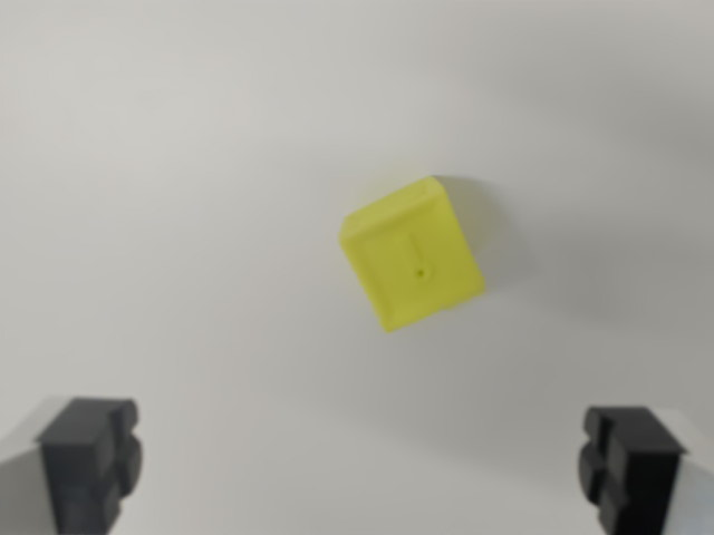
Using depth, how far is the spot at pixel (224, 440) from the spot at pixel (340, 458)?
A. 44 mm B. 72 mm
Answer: B
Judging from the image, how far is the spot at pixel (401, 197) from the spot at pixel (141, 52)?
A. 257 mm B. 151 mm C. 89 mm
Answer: B
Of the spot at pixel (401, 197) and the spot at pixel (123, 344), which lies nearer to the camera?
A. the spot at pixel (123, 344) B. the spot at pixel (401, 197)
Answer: B
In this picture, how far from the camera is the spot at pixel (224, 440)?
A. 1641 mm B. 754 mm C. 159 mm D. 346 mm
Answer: D
